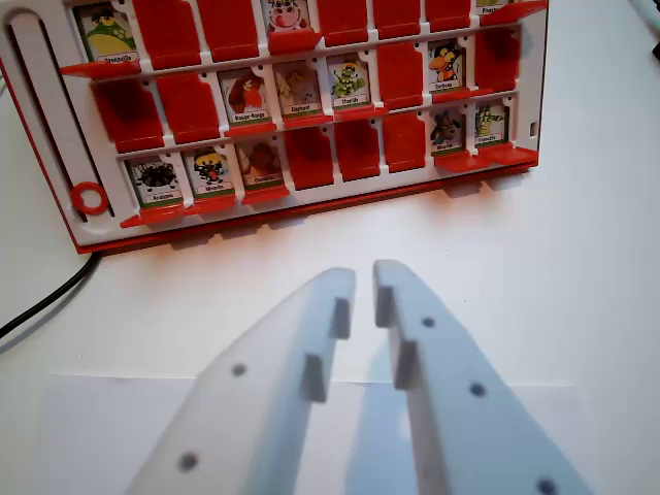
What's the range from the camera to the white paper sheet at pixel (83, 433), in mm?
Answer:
189 millimetres.
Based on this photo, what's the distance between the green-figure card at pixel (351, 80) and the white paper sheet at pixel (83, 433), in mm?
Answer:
248 millimetres.
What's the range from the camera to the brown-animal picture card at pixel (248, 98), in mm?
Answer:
212 millimetres.
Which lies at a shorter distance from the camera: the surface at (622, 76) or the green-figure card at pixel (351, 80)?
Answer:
The green-figure card at pixel (351, 80).
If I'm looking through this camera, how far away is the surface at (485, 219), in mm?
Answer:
244 millimetres.
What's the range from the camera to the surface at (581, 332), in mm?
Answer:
217 millimetres.
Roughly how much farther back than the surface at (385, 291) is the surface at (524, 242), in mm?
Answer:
144 millimetres.
